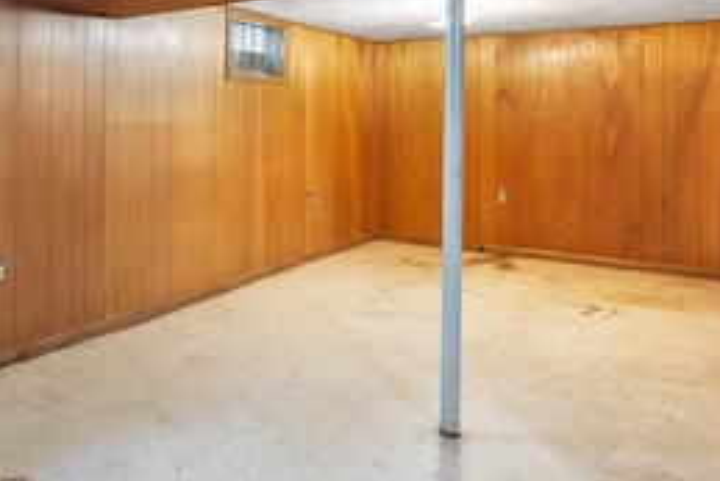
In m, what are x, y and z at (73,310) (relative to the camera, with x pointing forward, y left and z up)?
(3.92, 1.78, -0.42)

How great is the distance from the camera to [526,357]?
4.33 meters

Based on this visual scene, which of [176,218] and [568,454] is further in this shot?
[176,218]

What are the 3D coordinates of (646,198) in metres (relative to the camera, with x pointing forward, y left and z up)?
(6.75, -2.47, 0.47)

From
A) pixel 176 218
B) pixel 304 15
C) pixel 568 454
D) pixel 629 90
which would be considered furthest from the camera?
pixel 629 90

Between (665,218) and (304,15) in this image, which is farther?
(665,218)

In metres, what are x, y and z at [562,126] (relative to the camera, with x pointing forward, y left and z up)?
(6.91, -1.86, 1.18)

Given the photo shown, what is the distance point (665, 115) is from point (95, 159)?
5.11 m

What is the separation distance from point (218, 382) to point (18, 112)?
1847mm

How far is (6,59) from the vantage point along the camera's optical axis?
10.6 ft

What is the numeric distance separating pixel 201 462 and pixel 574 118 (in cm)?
529

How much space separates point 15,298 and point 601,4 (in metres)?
4.70

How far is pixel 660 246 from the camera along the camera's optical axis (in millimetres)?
6779

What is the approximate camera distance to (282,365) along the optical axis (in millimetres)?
3897

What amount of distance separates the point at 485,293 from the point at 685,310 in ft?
4.44

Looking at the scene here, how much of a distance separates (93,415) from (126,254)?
144 centimetres

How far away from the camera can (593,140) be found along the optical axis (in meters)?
6.84

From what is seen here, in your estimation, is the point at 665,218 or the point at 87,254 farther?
the point at 665,218

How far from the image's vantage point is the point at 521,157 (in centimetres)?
711

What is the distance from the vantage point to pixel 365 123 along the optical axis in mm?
7495

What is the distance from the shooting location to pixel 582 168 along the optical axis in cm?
692

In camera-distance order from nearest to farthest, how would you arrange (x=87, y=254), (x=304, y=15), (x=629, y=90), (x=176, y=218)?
(x=87, y=254), (x=176, y=218), (x=304, y=15), (x=629, y=90)

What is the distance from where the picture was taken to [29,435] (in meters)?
2.82
